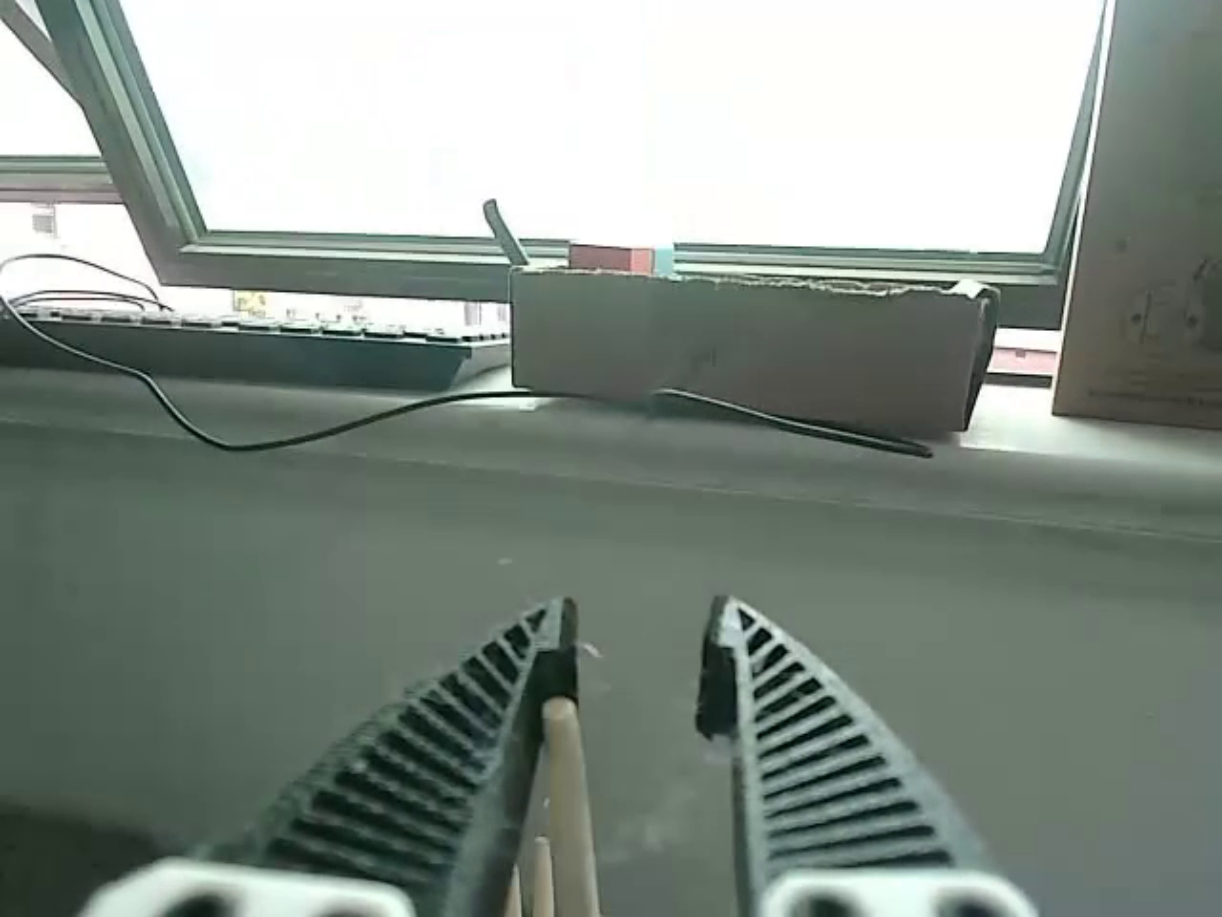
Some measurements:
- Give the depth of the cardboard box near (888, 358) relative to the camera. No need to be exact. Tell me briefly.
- About 31 centimetres from the camera.
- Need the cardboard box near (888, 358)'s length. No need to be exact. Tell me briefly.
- Around 18 centimetres long.
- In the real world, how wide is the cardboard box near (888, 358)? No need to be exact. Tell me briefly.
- It measures about 5 centimetres.
